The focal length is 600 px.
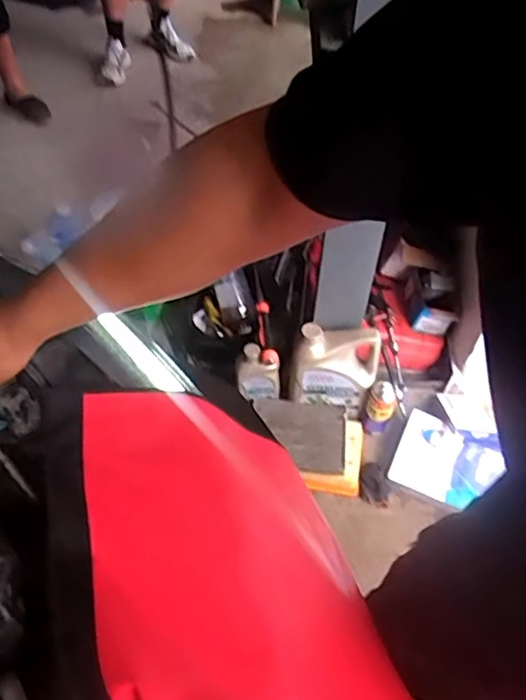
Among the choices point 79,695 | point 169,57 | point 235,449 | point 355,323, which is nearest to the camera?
point 79,695

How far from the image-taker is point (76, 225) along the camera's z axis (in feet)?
5.438

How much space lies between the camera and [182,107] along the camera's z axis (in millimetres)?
2481

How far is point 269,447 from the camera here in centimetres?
76.4

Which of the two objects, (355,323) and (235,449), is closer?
(235,449)

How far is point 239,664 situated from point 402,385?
1146 mm

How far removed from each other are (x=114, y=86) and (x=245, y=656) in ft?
8.222

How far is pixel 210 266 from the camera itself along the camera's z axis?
1.428 feet

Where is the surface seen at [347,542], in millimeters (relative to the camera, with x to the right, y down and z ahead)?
(190, 434, 1359)

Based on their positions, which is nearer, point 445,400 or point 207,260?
point 207,260

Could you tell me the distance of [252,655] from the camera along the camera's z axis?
0.513 metres

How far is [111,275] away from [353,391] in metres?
1.104

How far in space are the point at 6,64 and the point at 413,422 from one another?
198.6cm

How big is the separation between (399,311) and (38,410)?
44.71 inches

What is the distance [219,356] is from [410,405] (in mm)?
519

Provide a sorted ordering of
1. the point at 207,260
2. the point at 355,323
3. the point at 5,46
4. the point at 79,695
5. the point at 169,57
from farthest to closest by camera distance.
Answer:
the point at 169,57
the point at 5,46
the point at 355,323
the point at 79,695
the point at 207,260

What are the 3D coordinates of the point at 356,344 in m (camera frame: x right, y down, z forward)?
(0.218, -0.013, 1.403)

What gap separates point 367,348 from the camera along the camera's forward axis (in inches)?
56.46

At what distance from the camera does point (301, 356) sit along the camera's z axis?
1.405m

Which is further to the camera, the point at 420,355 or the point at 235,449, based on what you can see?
the point at 420,355

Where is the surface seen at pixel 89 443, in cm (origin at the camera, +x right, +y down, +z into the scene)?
(-17.4, 9.5, 60.8)

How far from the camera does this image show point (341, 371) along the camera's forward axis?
1.428 meters

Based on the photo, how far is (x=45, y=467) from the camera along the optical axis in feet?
1.964
